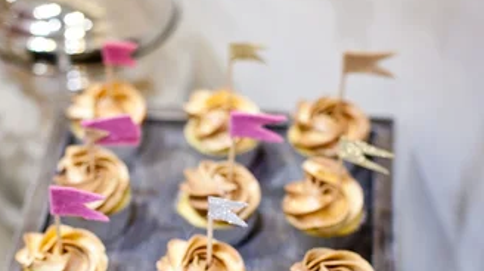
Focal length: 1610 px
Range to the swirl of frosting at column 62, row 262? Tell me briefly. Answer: Close to 35.0 in.
